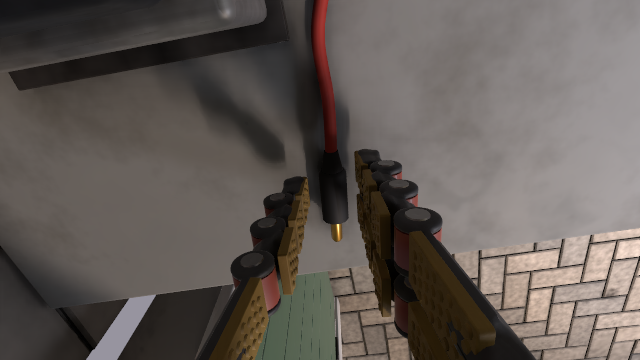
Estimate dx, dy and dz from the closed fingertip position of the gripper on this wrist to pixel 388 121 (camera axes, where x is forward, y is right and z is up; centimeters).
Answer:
(1.9, 3.3, 4.6)

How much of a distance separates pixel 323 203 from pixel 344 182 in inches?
0.75

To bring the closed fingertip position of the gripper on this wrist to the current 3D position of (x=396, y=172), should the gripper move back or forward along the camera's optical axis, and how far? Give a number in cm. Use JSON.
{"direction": "back", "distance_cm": 2.4}

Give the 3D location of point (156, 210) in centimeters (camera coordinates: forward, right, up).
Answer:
(21.7, -11.0, -2.1)

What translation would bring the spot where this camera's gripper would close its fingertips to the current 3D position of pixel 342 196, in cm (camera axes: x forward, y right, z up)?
(2.5, 0.7, 0.3)

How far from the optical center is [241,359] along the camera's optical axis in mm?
84

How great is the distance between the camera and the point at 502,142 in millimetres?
192

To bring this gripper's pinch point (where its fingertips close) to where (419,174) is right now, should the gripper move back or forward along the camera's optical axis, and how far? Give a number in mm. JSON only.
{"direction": "forward", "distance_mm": 34}

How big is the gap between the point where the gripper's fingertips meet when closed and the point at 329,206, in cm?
2.7

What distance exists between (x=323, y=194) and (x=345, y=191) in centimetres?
1.3

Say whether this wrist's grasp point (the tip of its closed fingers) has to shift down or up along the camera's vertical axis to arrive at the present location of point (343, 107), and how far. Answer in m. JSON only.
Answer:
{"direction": "up", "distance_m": 0.054}

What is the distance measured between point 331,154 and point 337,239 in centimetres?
6.1

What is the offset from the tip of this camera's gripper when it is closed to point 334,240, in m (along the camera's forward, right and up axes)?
(0.044, 0.003, -0.028)

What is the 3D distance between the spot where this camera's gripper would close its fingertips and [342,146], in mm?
42

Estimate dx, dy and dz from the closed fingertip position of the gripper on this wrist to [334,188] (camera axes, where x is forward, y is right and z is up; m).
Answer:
(0.020, 0.002, 0.007)

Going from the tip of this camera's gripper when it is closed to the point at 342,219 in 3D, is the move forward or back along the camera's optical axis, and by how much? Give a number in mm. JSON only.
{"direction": "forward", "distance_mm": 31}

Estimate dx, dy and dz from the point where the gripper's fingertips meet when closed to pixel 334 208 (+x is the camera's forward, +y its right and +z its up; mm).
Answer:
(26, 2, -5)

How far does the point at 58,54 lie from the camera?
0.102 meters

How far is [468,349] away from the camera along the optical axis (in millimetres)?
64

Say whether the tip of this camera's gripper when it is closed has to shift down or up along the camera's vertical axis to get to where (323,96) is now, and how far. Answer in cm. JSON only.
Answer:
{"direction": "up", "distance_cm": 5.7}
